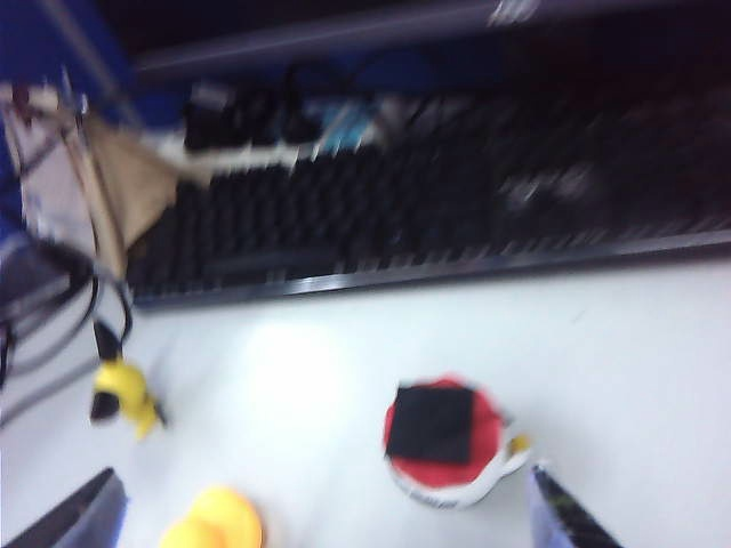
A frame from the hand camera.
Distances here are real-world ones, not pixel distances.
From the spot at pixel (x=361, y=365), how far is the spot at pixel (x=380, y=23)? No need to be exact.
Around 21 cm, point to point.
Is the spot at pixel (x=361, y=365) located more distant from the camera compared to the spot at pixel (x=171, y=333)? Yes or no?
no
I need to know: is the spot at pixel (x=141, y=275) over 21 cm from the camera? Yes or no?
yes
How far do you reckon the spot at pixel (x=171, y=333) is from the spot at pixel (x=310, y=336)? No need to be exact.
12 cm or so.
Which of these two is further from the camera: the spot at pixel (x=310, y=336), the spot at pixel (x=441, y=367)?
Looks like the spot at pixel (x=310, y=336).
I'd like the distance from the camera to the spot at pixel (x=302, y=476). No need to be exact.
Estimated at 27 cm.
